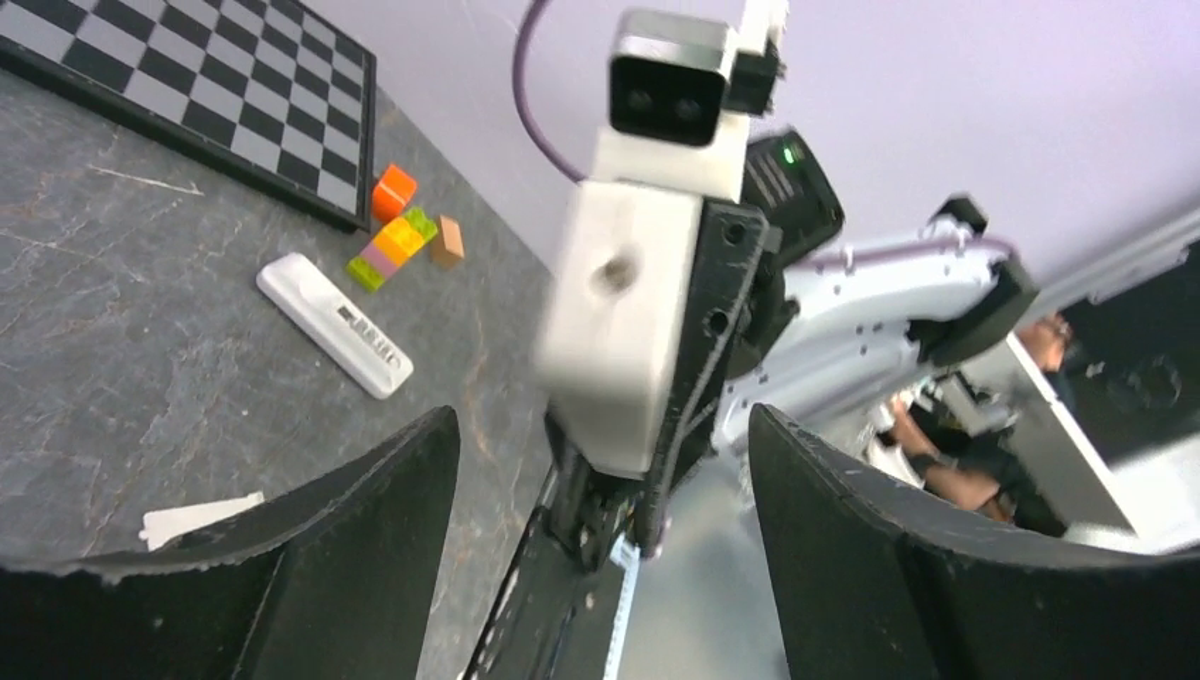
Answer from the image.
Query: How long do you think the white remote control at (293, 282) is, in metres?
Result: about 0.131 meters
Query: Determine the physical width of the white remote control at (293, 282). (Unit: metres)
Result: about 0.040 meters
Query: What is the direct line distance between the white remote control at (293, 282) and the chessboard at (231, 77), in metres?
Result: about 0.213 meters
